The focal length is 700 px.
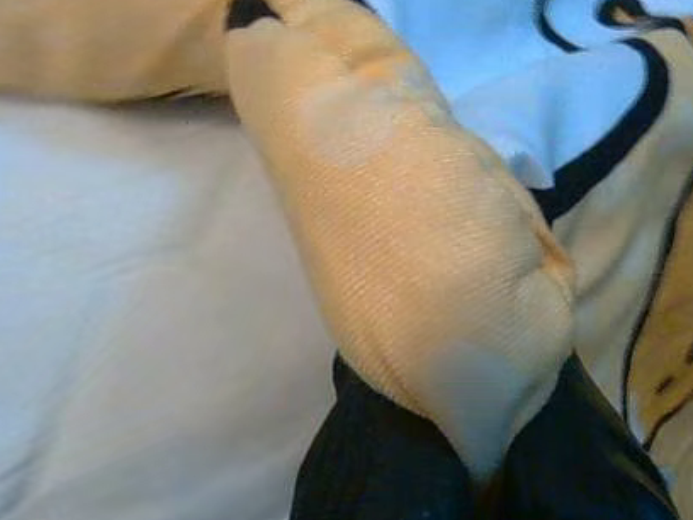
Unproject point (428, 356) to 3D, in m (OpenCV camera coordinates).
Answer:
(0.007, 0.009, 0.061)

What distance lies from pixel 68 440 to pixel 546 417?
0.231 metres

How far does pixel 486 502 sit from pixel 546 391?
0.012 m

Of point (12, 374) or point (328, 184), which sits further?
point (12, 374)

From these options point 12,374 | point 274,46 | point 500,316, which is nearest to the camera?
point 500,316

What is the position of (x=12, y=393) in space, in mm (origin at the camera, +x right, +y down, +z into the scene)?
(-119, 48, 254)

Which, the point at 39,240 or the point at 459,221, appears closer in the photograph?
the point at 459,221

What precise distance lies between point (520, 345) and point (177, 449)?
0.744 ft

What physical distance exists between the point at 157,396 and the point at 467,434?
0.722 ft

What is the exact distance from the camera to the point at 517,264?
6.4cm

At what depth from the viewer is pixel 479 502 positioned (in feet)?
0.214

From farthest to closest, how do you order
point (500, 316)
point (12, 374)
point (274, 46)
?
point (12, 374)
point (274, 46)
point (500, 316)

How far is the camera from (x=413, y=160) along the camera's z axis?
0.221 ft

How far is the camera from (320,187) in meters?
0.071

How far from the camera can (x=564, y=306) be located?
0.067 m

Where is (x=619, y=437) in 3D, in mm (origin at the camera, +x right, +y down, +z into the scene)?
(25, 16, 61)

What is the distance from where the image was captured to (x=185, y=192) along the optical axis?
0.285 meters

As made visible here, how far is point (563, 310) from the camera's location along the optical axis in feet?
0.217

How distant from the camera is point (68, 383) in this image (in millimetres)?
258

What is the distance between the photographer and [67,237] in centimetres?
27.4

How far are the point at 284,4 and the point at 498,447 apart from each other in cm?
6.5

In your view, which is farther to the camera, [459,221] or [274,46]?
[274,46]
